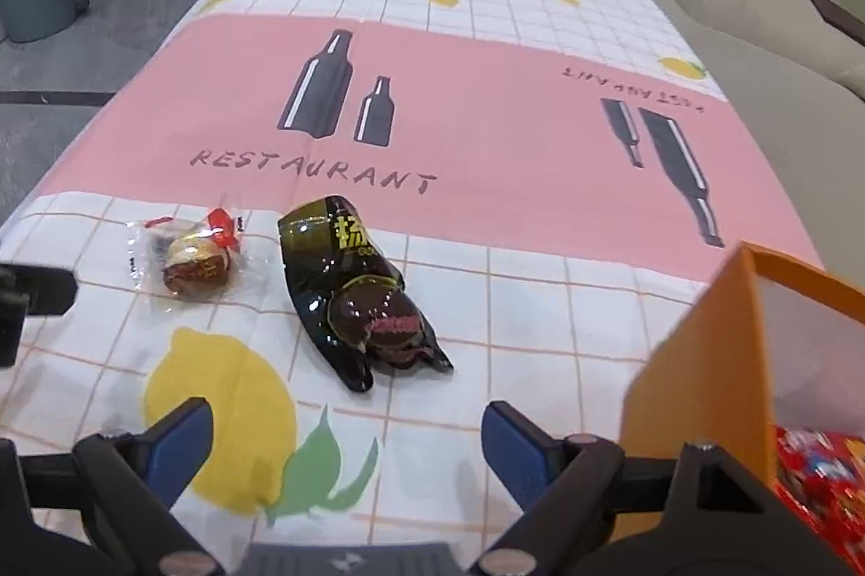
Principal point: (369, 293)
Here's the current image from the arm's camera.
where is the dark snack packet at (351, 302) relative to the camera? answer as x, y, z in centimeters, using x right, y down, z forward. (-0.1, 1.1, 24.6)
